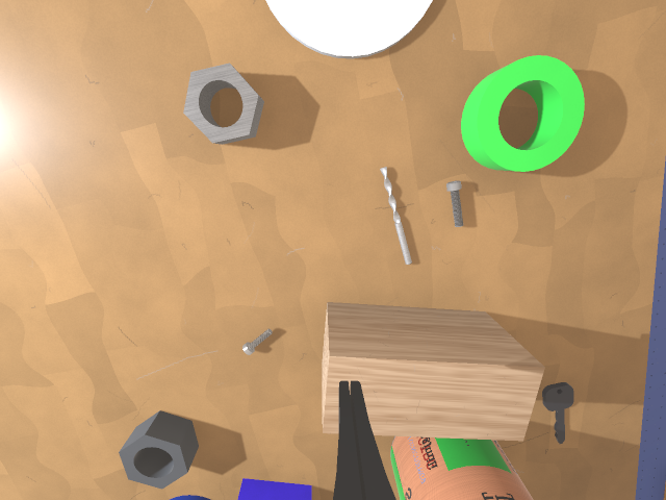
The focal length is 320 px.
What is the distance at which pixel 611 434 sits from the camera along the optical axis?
239 millimetres

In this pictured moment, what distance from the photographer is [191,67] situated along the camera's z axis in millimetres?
165

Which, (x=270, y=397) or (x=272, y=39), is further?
(x=270, y=397)

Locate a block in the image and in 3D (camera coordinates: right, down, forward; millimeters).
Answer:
(429, 372), at (45, 57, 151)

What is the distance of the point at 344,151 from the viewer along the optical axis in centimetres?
17.9

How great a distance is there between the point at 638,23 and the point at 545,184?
0.290ft

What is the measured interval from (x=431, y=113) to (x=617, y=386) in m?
0.231

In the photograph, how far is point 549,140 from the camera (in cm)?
16.2

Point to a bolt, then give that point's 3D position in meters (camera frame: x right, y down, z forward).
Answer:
(251, 346), at (-0.051, 0.060, 0.203)

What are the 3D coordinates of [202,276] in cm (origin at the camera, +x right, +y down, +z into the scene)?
(-7.9, 1.6, 19.5)

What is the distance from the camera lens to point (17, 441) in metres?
0.223

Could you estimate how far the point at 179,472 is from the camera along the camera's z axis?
0.209m

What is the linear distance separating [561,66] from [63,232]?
0.275 m

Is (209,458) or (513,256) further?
(209,458)

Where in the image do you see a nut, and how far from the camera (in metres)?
[204, 96], 0.159 metres

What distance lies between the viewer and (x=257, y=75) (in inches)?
6.58

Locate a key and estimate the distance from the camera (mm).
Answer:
(558,403), 226 mm

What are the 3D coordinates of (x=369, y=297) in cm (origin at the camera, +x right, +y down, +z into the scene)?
(2.3, 3.0, 20.3)

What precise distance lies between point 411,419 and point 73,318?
0.206 m

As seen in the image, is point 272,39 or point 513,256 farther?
point 513,256

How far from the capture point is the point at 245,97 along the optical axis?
0.154 metres
